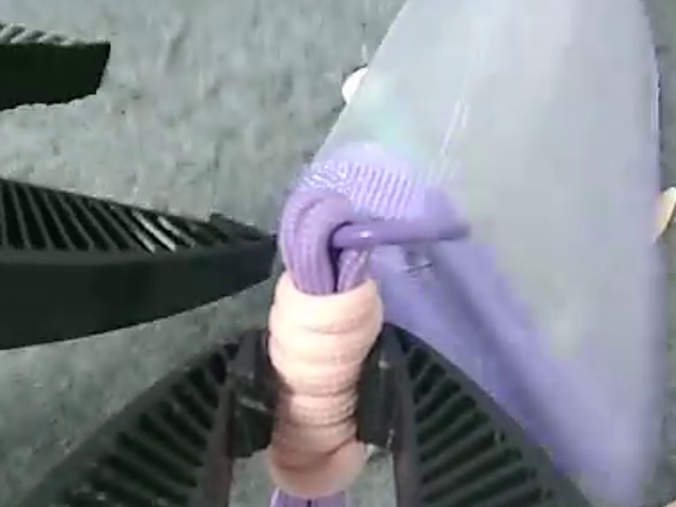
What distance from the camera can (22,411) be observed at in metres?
0.277

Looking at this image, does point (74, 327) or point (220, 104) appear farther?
point (220, 104)

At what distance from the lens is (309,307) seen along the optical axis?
0.116 metres

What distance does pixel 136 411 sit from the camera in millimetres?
106

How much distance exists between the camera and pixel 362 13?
343 mm

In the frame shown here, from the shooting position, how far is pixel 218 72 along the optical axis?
1.095ft

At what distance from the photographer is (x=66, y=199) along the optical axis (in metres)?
0.145

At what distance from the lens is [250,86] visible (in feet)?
1.083

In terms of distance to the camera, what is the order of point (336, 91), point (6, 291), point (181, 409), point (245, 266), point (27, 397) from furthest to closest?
point (336, 91), point (27, 397), point (245, 266), point (6, 291), point (181, 409)

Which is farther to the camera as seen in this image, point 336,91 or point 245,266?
point 336,91

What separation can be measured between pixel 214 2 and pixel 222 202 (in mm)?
100

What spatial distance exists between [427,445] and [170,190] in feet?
0.744

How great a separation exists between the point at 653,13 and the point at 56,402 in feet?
0.921

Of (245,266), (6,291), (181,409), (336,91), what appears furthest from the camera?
(336,91)

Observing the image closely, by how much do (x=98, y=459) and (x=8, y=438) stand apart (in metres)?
0.198

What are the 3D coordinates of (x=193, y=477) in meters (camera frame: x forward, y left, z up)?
(0.097, 0.017, -0.026)

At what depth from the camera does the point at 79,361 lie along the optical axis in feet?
0.931

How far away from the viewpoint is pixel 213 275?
150mm

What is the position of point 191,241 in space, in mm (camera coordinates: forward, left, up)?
(149, 27, 2)

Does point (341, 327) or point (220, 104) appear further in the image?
point (220, 104)

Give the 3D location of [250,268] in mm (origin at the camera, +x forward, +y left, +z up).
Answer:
(156, 17, -3)

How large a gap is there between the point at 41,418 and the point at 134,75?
0.142 m

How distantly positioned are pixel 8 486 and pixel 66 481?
0.641 feet
